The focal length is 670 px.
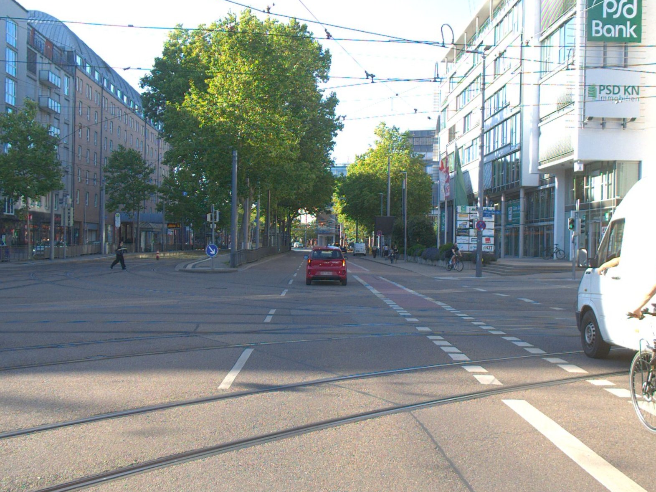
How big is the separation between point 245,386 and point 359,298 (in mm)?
12766

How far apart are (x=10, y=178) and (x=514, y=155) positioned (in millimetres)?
40566

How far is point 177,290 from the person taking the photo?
22.1 meters

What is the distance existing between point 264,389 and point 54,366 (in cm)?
299

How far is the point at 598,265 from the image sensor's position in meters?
9.65

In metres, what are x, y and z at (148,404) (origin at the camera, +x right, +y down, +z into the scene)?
(-1.73, 1.45, 6.49)

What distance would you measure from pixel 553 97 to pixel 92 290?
3888 centimetres

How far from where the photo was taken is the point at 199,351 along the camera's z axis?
9.73 meters

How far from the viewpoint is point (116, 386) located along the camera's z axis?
7.35 m

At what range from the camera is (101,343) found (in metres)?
10.4

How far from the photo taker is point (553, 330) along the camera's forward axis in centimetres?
1322

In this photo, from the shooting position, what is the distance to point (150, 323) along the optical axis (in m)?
13.0

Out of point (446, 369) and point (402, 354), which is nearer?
point (446, 369)

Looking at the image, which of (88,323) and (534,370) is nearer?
(534,370)

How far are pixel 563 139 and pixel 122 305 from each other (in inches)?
1531

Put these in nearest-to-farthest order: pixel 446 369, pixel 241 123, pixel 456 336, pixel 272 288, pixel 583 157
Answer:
1. pixel 446 369
2. pixel 456 336
3. pixel 272 288
4. pixel 241 123
5. pixel 583 157

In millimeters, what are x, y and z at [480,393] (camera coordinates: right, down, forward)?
(1685, 1552, 7436)

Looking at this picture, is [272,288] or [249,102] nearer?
[272,288]

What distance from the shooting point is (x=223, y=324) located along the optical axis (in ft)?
43.3

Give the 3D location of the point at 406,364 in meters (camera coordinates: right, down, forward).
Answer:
(1.05, 1.52, 9.08)

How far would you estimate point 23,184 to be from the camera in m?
41.3

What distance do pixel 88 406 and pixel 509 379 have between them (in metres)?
4.83

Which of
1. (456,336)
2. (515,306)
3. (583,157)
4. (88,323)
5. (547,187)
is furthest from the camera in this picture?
(547,187)
